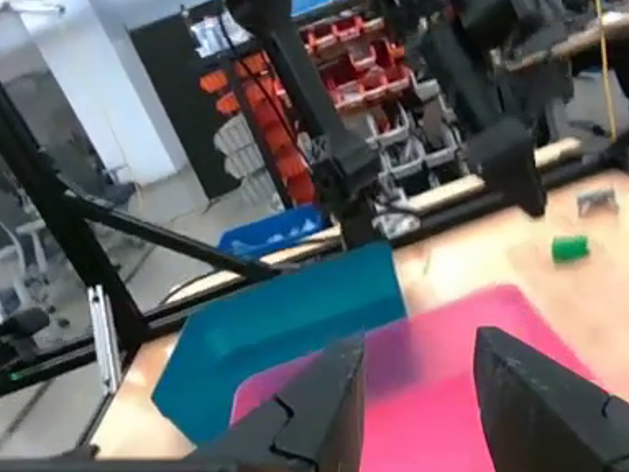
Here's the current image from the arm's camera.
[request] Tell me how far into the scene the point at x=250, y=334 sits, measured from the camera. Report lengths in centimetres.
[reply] 65.7 centimetres
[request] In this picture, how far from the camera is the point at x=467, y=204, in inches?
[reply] 29.3 inches
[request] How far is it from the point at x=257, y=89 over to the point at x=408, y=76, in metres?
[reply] 0.793 metres
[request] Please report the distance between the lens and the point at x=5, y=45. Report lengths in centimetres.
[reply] 474.6 centimetres
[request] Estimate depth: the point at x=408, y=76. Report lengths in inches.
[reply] 87.8 inches
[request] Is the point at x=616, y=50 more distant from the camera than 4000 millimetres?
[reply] nope
